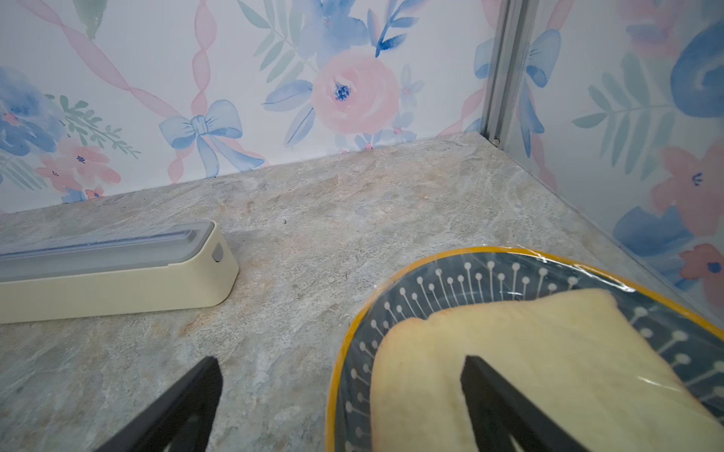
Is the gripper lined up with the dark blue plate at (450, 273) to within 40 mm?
nope
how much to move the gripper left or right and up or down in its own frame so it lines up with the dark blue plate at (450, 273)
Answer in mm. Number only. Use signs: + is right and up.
(76, -26)
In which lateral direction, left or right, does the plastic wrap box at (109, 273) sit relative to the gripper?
left
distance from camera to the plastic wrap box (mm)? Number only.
217
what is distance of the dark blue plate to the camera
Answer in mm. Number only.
189
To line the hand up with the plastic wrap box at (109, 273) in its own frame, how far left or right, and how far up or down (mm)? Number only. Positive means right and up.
(-204, -43)
